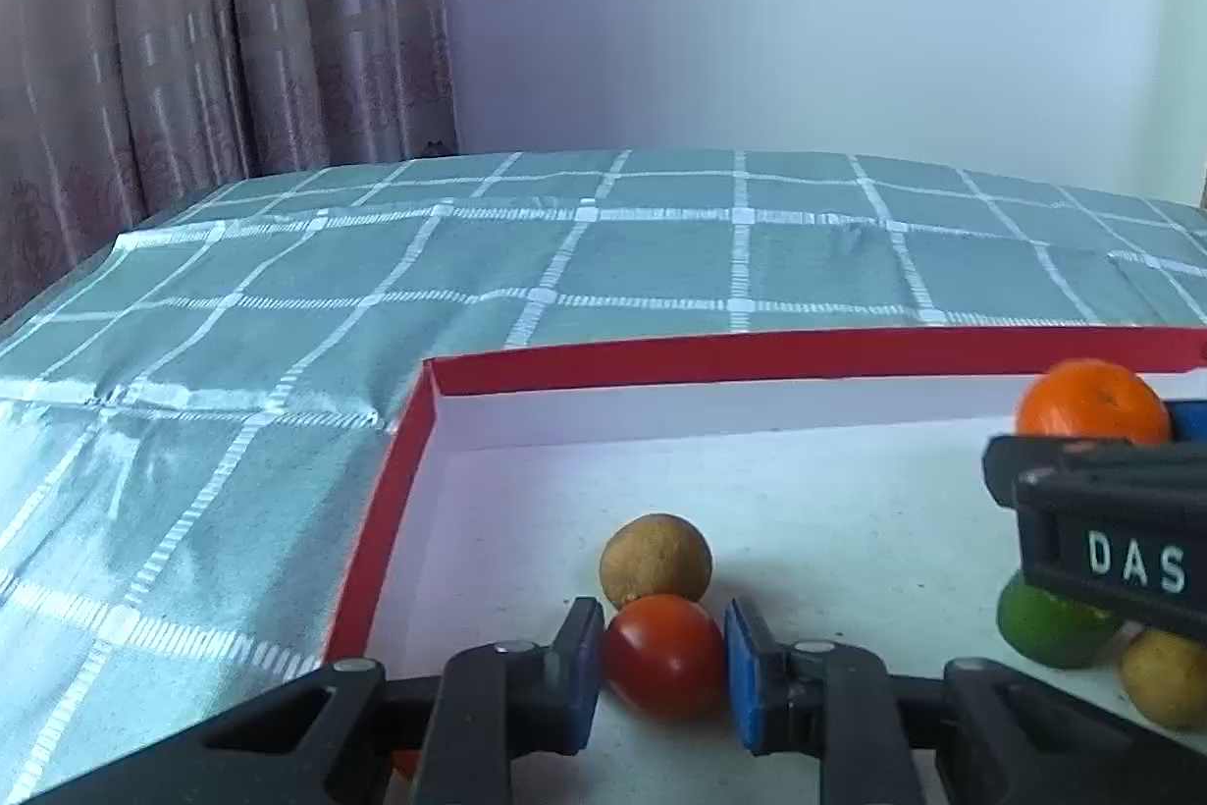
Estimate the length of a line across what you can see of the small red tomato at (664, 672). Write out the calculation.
Real size ≈ 2.6 cm
Endpoints: (664, 594), (664, 720)
Size in pixels = 720 - 594 = 126 px
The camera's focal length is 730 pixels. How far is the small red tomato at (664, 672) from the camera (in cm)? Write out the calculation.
Distance from the camera = focal length × real size / size in pixels = 730 × 2.6 / 126 = 15.1 cm
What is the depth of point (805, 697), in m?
0.097
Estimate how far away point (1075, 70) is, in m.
0.826
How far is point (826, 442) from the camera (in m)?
0.239
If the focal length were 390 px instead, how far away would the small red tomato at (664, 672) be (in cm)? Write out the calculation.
Distance from the camera = focal length × real size / size in pixels = 390 × 2.6 / 126 = 8.0 cm
